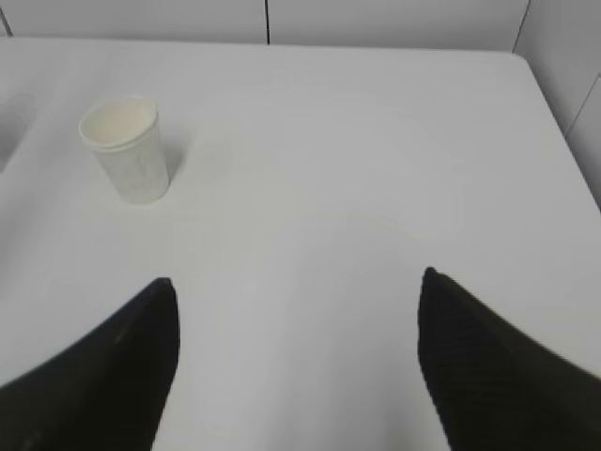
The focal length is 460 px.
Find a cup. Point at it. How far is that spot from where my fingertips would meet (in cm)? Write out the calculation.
Where the fingertips would meet: at (298, 305), depth ≈ 12.1 cm
Cup: at (126, 147), depth ≈ 42.5 cm
Ahead = object depth − fingertip depth = 42.5 − 12.1 = 30.4 cm
Right of the fingertips ≈ -16.1 cm
Down from the fingertips ≈ -8.1 cm
Total distance = √(ahead² + right² + down²) = √(30.4² + (-16.1)² + (-8.1)²) = 35.3 cm
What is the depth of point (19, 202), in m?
0.49
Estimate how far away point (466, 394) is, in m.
0.09
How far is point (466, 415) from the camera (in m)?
0.09
